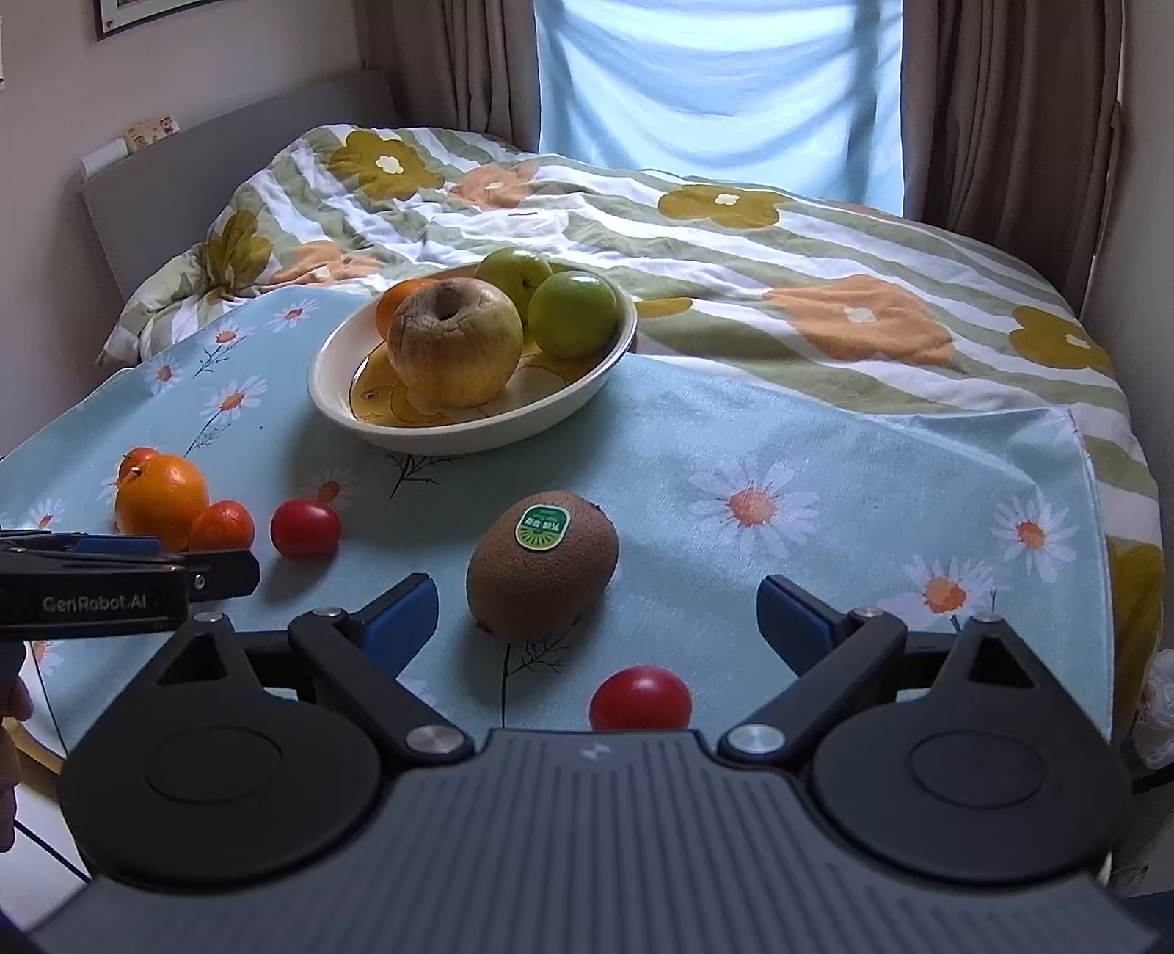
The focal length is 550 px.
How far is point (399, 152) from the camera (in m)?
1.25
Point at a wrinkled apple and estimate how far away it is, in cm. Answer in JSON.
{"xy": [454, 336], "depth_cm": 25.7}
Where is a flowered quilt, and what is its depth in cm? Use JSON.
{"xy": [845, 306], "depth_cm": 71.3}
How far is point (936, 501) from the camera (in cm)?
23.3
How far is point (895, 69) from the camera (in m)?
0.98
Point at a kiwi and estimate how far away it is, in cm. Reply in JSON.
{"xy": [527, 594], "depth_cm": 18.7}
